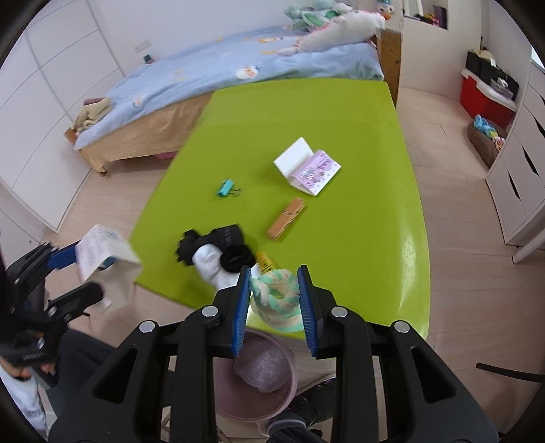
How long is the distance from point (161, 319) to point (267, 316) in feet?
2.312

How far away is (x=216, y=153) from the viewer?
36.5 centimetres

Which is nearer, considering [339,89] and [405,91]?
[339,89]

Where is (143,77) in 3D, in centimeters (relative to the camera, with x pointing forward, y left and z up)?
(107.6, 96.5, 107.6)

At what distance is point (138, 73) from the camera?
1.189 m

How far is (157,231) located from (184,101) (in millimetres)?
575

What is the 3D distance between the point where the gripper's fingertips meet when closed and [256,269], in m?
0.085

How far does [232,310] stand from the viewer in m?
0.080

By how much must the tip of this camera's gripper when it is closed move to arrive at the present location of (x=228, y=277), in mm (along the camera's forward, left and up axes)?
(70, 44, -19)

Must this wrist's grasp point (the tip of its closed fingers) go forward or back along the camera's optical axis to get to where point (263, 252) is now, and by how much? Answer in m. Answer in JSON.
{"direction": "forward", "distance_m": 0.114}

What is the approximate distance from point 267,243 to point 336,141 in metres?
0.207

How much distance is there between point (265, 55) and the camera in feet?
2.149

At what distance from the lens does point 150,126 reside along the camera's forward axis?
75.1 centimetres

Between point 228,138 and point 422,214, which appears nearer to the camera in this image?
point 422,214

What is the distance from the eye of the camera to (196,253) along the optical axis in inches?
8.22

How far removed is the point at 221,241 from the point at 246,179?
0.126 metres

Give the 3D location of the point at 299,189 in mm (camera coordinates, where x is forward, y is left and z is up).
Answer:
(279, -37, 43)

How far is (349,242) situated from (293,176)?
0.361ft

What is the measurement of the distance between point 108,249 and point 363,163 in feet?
1.069

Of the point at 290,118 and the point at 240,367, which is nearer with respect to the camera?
the point at 290,118

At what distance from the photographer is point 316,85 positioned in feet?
1.448

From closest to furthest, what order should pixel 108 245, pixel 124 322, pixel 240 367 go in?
pixel 108 245 → pixel 240 367 → pixel 124 322

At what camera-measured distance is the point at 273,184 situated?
29.5 centimetres

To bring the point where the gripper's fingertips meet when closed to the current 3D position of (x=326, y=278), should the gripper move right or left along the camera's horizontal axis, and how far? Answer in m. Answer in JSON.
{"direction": "right", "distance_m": 0.056}

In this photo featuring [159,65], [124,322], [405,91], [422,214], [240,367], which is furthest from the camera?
[159,65]

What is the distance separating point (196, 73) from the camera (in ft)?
2.249

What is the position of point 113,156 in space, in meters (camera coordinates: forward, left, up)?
(1.012, 1.016, 0.413)
